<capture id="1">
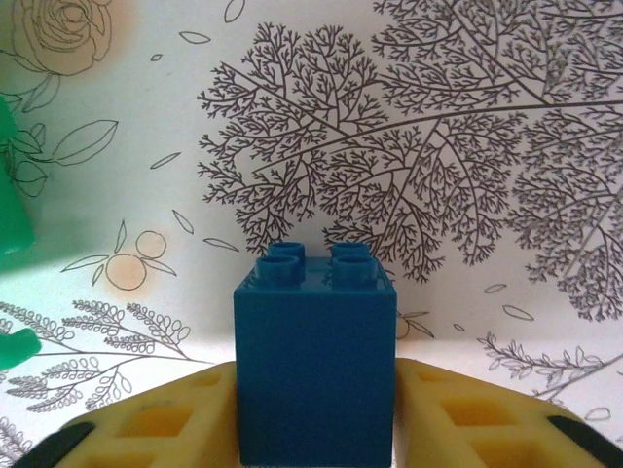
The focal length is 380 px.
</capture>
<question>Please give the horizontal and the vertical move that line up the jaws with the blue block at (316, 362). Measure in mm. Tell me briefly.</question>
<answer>Just 1 mm left and 16 mm up.</answer>
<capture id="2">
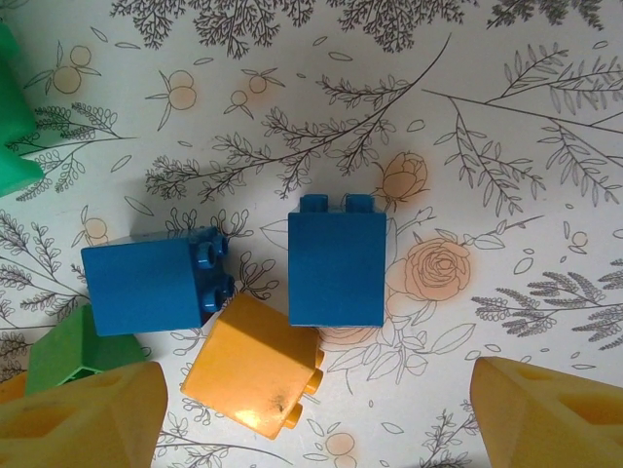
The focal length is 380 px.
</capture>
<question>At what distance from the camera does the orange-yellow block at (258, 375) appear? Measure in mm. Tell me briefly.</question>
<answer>Estimated at 131 mm.</answer>
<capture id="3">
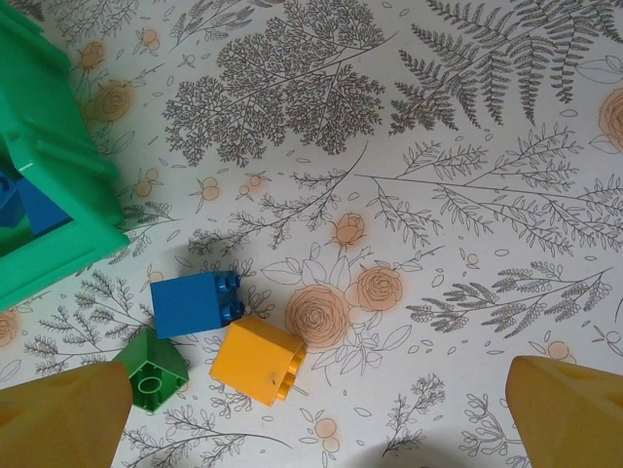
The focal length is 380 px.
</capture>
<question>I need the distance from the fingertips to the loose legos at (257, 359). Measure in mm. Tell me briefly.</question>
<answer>117 mm from the fingertips.</answer>
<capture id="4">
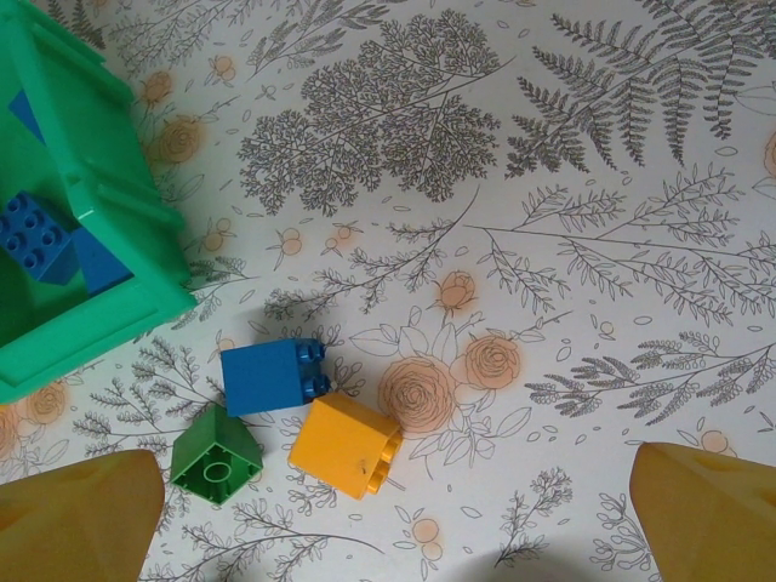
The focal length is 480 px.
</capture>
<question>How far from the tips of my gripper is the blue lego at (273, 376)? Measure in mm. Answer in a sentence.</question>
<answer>That's about 139 mm.</answer>
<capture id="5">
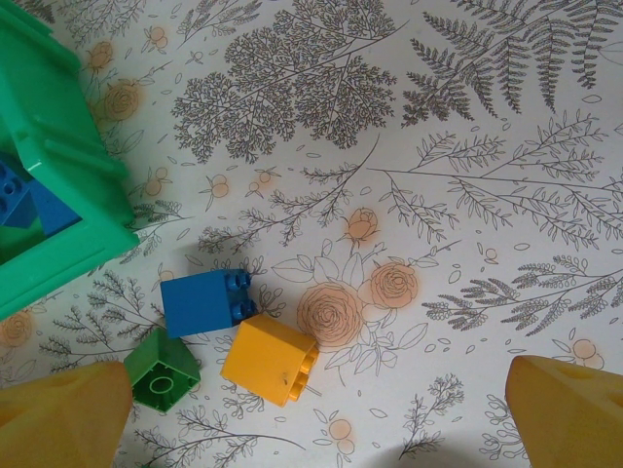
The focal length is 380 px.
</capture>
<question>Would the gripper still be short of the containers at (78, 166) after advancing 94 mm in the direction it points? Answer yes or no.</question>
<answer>yes</answer>
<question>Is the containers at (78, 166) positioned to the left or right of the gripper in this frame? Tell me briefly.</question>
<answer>Left.</answer>
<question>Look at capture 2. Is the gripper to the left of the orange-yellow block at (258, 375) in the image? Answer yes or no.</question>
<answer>no</answer>
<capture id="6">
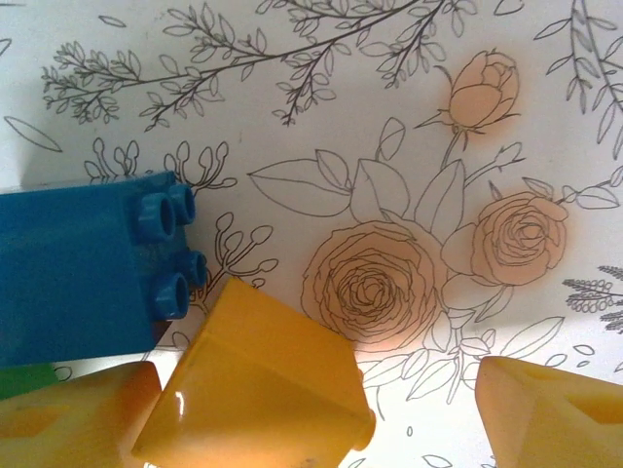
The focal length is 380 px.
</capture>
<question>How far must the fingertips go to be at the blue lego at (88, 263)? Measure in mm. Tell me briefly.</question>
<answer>Approximately 58 mm.</answer>
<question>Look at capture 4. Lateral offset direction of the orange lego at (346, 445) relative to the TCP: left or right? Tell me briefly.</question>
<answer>Left, no doubt.</answer>
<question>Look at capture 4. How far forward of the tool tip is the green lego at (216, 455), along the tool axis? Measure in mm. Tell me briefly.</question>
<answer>About 108 mm.</answer>
